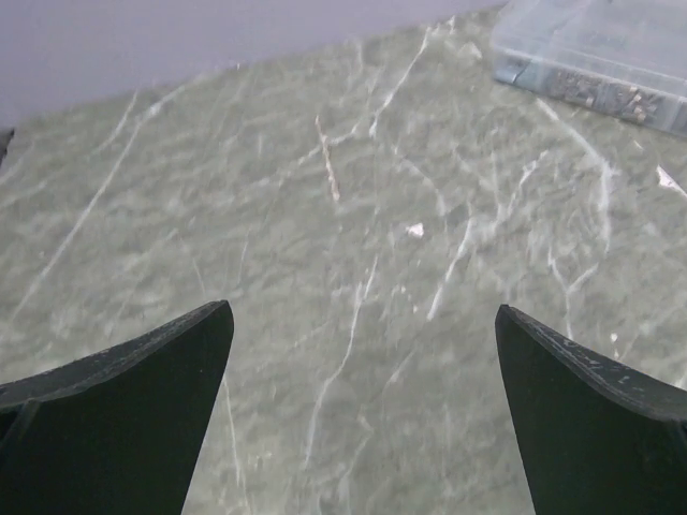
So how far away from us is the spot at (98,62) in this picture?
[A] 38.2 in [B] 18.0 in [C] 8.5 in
B
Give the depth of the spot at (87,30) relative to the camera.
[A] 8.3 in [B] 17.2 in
B
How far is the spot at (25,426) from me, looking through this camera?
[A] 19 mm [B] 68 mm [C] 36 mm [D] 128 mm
B
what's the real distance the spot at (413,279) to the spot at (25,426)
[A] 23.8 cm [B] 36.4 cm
A
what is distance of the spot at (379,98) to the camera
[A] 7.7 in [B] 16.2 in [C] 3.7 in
B
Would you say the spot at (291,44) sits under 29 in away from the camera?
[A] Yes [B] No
A
